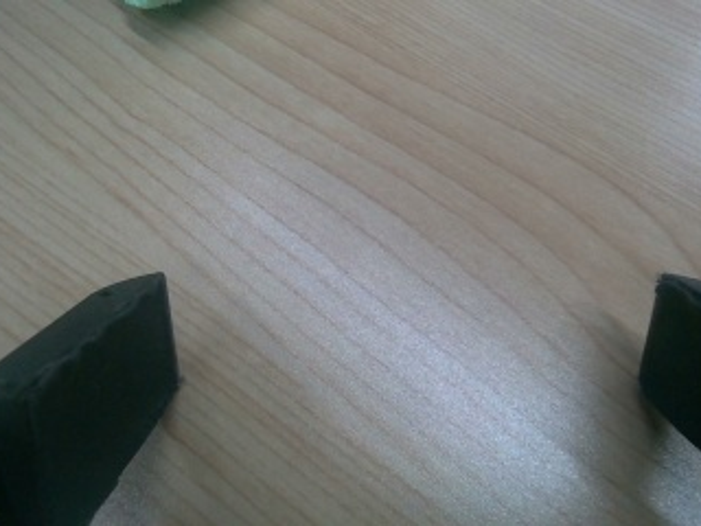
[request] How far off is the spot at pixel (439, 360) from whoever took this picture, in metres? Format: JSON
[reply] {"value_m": 0.099}
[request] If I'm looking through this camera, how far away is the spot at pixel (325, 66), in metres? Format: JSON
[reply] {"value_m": 0.136}
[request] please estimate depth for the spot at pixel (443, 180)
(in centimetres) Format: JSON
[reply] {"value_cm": 11.8}
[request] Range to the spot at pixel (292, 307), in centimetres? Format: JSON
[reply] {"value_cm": 10.4}
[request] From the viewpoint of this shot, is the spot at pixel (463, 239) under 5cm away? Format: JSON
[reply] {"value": false}
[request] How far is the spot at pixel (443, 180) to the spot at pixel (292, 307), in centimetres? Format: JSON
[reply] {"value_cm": 4.9}
